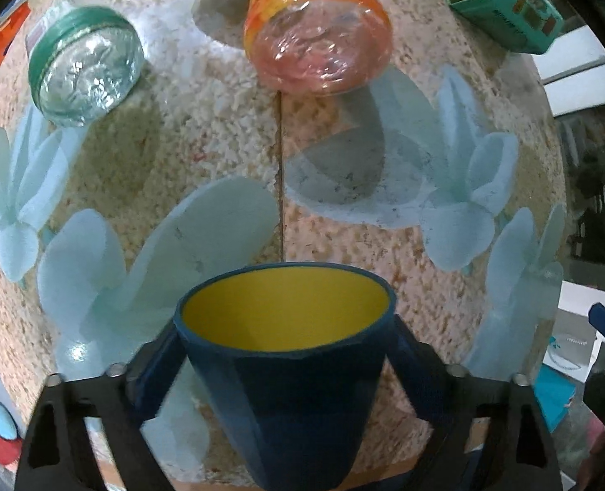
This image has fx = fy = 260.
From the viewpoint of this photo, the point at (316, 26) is 0.069m away.
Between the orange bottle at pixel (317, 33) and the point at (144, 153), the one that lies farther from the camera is the point at (144, 153).
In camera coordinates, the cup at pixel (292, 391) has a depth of 0.057m.
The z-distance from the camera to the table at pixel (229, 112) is 0.115m.
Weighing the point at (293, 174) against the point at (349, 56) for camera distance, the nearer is the point at (349, 56).
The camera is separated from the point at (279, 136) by 0.120m.
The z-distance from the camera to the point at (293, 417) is 0.061m.
